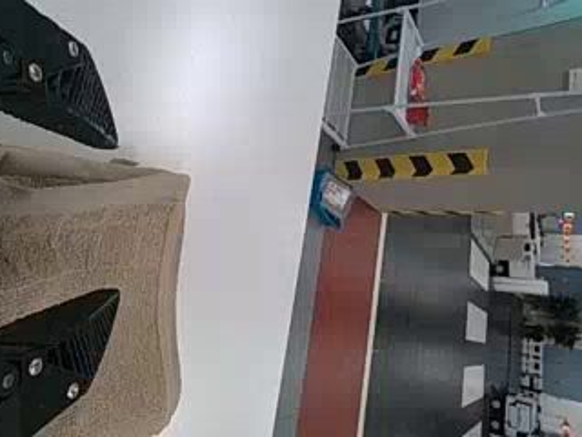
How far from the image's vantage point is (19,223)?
222mm

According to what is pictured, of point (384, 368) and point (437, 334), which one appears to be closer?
point (384, 368)

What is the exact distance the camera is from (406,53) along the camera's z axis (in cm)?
193.5

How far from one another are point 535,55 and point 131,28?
2136 millimetres

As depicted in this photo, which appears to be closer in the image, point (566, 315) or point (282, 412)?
point (282, 412)

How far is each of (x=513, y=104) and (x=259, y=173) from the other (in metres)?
1.869

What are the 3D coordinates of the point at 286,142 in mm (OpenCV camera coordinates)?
(-7, -93, 488)

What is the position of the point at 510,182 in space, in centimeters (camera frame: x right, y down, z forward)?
(108.9, -17.8, 204.4)

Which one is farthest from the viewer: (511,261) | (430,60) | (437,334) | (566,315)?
(566,315)

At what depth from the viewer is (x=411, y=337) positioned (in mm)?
3734

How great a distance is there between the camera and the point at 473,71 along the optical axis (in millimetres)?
2053

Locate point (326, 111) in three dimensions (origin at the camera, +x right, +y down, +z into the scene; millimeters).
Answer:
(184, -567, 2119)

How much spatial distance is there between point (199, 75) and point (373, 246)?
2718 millimetres

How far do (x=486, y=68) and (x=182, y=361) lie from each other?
2162 mm

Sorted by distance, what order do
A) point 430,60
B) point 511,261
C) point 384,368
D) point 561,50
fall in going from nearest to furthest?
point 561,50, point 430,60, point 384,368, point 511,261

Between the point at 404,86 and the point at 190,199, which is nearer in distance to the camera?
the point at 190,199

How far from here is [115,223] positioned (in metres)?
0.267

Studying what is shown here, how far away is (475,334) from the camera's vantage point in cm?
636.3

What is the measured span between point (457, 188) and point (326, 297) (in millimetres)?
955

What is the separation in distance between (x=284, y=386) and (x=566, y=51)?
2056mm

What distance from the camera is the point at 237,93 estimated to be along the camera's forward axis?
1.354 feet

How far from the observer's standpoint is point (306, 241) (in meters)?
2.185

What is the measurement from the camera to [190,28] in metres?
0.357
